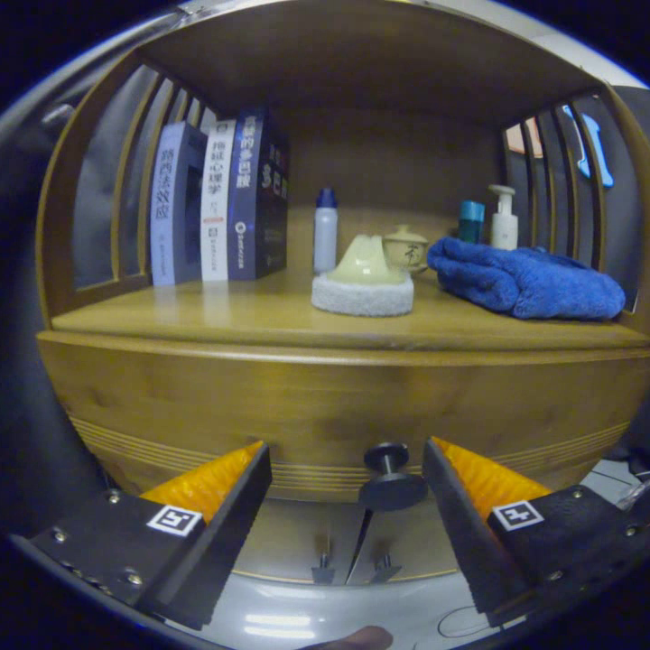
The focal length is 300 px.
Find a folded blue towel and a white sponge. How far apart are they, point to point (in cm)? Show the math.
Folded blue towel: pixel (526, 280), depth ≈ 19.1 cm
White sponge: pixel (363, 293), depth ≈ 18.9 cm
Offset across the image ≈ 12.7 cm
Depth offset = 19.1 − 18.9 = 0.2 cm
Total distance = √(offset across the image² + depth offset²) = √(12.7² + 0.2²) = 12.7 cm
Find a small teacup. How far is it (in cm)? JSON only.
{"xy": [405, 248], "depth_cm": 37.2}
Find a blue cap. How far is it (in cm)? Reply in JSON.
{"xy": [326, 198], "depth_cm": 35.6}
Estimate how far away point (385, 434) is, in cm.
16.1
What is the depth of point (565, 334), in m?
0.176
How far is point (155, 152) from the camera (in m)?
0.222
